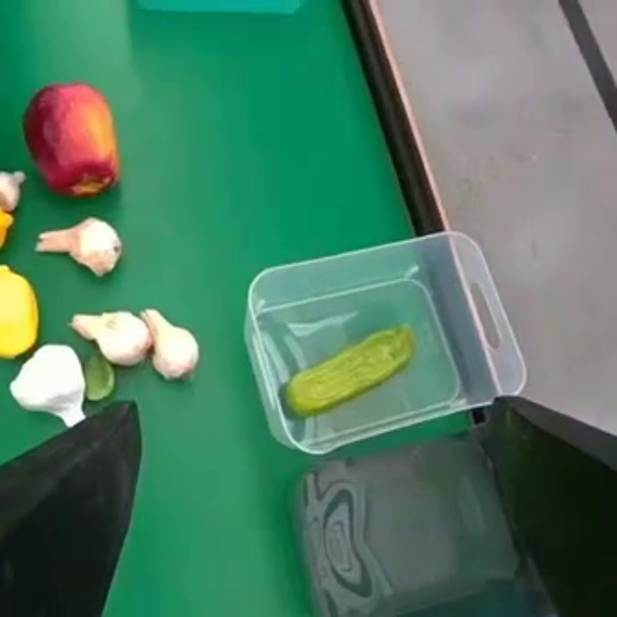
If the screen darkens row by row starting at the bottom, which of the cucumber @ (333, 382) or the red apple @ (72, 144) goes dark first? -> the cucumber
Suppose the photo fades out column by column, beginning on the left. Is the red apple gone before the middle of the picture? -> yes
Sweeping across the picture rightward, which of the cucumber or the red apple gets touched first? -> the red apple
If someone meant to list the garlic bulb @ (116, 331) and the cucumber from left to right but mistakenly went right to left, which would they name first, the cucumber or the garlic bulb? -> the cucumber
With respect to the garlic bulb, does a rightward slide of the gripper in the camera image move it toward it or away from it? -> away from it
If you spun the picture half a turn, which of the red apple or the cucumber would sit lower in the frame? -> the red apple
